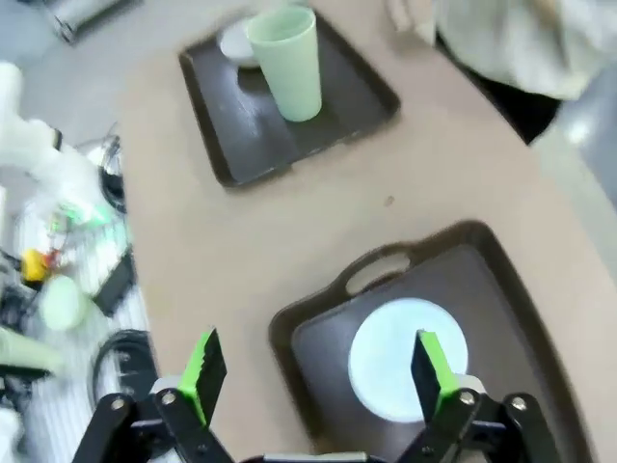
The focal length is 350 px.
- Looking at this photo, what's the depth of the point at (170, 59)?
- Roughly 619 mm.
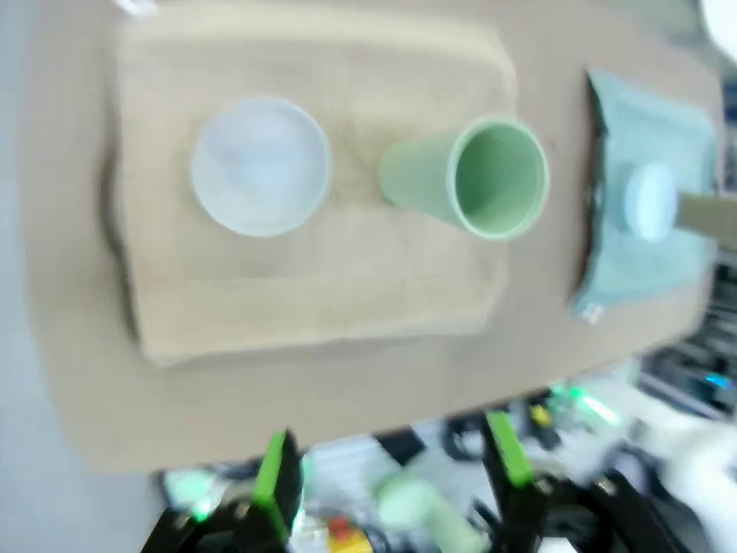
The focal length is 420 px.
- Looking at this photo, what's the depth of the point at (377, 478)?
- Roughly 721 mm.
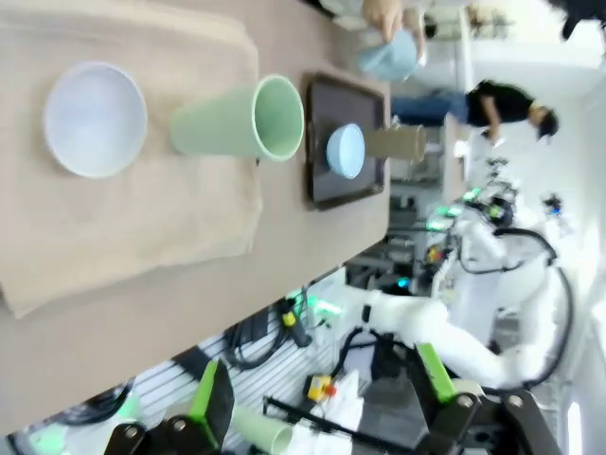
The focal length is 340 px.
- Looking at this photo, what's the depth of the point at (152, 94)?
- Roughly 395 mm.
